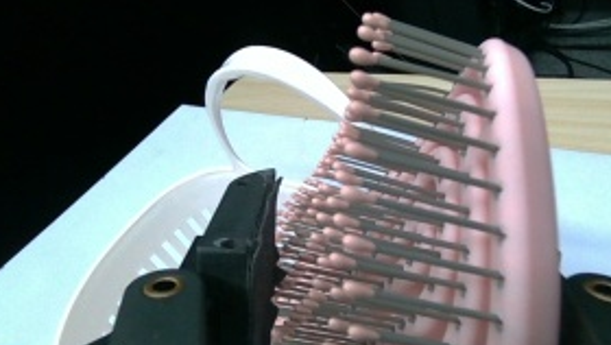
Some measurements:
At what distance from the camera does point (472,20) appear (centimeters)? 122.1 cm
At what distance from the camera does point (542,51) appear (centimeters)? 146.6 cm
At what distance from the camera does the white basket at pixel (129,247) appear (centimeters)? 20.7 cm
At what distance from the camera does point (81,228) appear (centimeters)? 43.9 cm
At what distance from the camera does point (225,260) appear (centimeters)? 7.8 cm
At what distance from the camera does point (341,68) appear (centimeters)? 132.7 cm
